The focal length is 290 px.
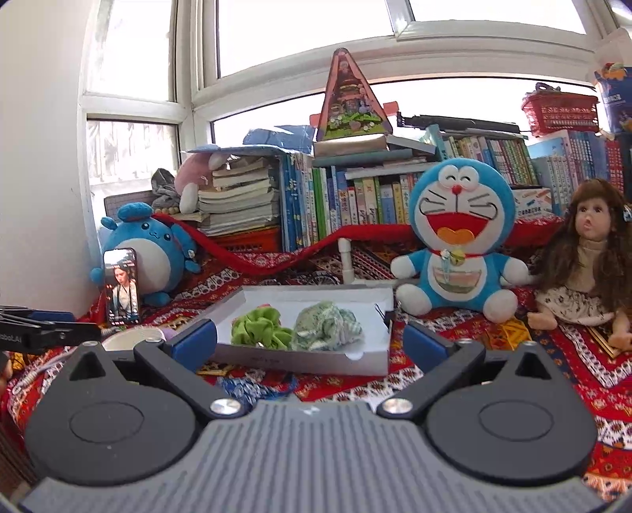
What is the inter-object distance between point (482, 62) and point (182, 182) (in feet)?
2.859

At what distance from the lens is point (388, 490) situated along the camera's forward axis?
0.033m

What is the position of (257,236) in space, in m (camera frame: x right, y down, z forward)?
(-0.121, -0.032, 0.645)

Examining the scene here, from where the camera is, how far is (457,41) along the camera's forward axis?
1.862 ft

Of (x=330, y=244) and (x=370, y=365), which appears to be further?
(x=330, y=244)

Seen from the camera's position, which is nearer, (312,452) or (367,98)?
(312,452)

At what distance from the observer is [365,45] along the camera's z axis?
0.663 m

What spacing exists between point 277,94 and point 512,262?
2.536 ft

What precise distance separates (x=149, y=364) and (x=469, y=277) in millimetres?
431

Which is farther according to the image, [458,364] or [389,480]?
[458,364]

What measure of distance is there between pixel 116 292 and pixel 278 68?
2.466ft

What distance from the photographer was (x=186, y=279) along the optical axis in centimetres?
69.2

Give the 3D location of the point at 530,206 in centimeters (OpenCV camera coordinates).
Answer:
(45.1, -9.3, 48.1)

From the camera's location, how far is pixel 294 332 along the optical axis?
15.47 inches

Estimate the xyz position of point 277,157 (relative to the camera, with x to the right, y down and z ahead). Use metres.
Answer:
(-0.078, -0.208, 0.630)

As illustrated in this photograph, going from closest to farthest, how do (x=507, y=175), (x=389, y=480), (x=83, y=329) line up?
(x=389, y=480) → (x=83, y=329) → (x=507, y=175)

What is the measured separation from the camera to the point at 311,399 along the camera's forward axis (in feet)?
0.947

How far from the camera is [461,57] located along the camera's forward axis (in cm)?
59.4

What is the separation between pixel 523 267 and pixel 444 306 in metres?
0.147

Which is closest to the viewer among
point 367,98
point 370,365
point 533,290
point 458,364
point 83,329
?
point 458,364

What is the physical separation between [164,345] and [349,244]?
519 mm

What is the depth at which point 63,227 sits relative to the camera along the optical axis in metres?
0.479

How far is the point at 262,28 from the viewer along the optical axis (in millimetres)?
803
